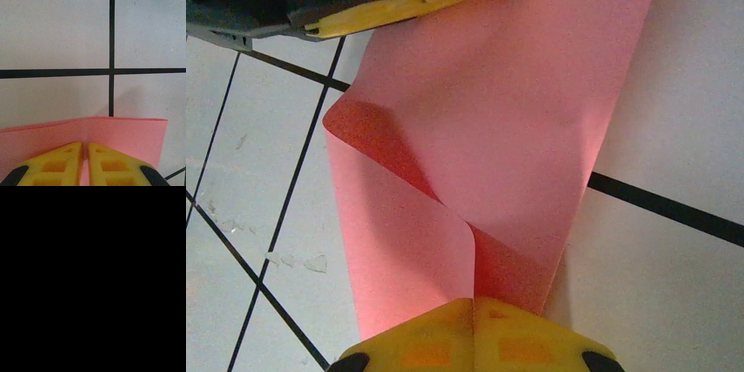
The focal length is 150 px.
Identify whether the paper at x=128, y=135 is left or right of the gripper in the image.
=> Right.
